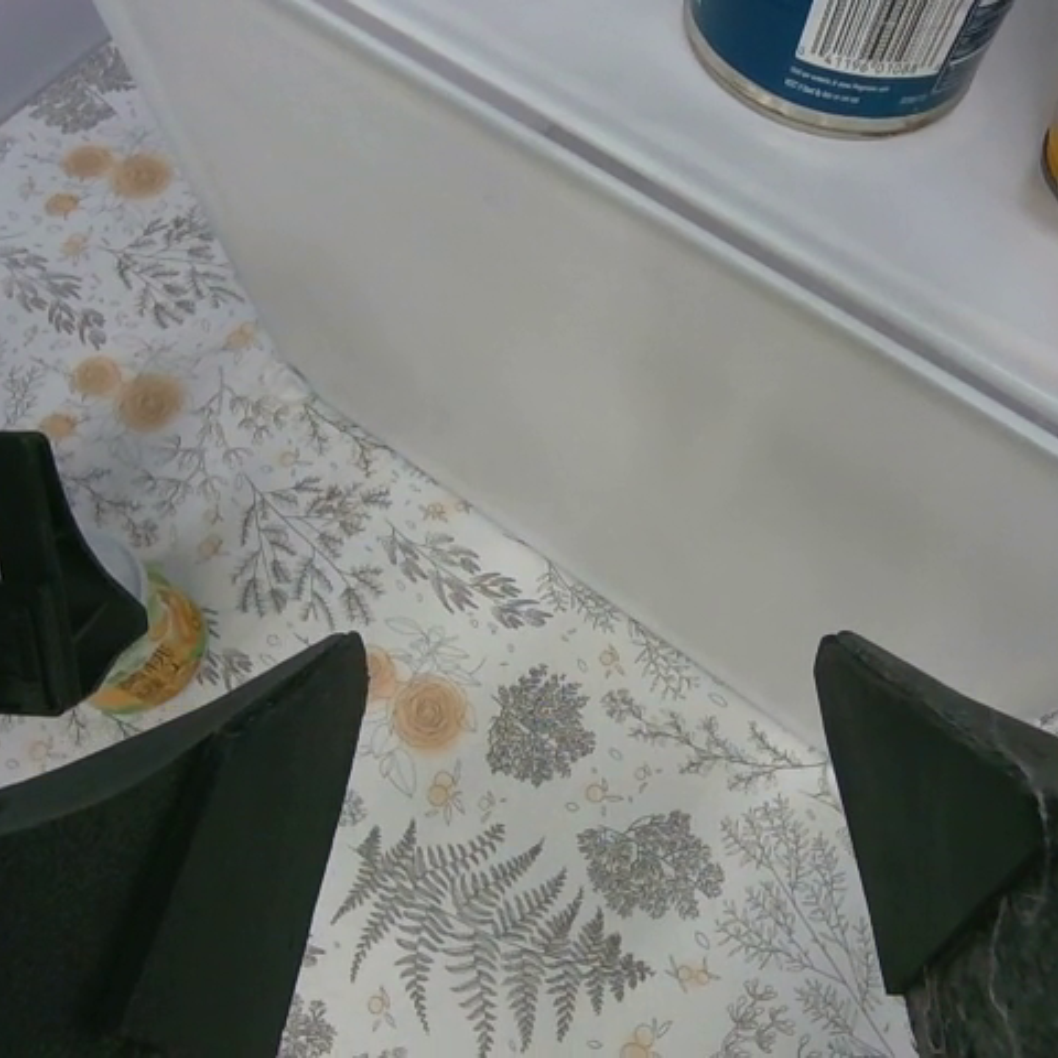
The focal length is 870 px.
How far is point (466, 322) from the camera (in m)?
0.320
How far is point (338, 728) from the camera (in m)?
0.133
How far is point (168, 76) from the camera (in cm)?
31.0
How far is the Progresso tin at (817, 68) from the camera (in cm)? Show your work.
Real size: about 7.0 cm
Endpoints: (706, 68), (977, 68)
Apparent size = 977 - 706 = 271 px
Depth = focal length * real size / apparent size = 870 * 7.0 / 271 = 22.5 cm
